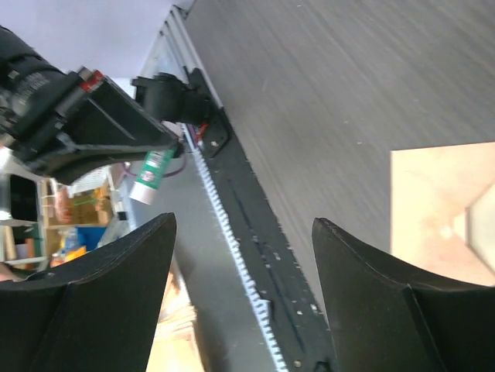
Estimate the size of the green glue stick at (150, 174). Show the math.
True size ≈ 4.7 cm
Endpoints: (139, 201), (162, 150)
Size in the image = √((162 − 139)² + (201 − 150)²) = 56 px
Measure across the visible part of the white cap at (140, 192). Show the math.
True size ≈ 1.9 cm
Endpoints: (132, 189), (153, 197)
Size in the image = √((153 − 132)² + (197 − 189)²) = 22 px
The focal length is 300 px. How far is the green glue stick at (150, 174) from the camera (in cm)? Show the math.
Distance = focal length × true size / size in the image = 300 × 4.7 / 56 = 25.2 cm
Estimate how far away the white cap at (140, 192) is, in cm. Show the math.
Distance = focal length × true size / size in the image = 300 × 1.9 / 22 = 25.9 cm
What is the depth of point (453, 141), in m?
0.310
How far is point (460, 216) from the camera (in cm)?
30.2
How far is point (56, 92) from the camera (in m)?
0.245
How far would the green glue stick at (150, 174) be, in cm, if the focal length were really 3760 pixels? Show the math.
Distance = focal length × true size / size in the image = 3760 × 4.7 / 56 = 315.6 cm
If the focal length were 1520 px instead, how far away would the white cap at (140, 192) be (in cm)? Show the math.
Distance = focal length × true size / size in the image = 1520 × 1.9 / 22 = 131.3 cm
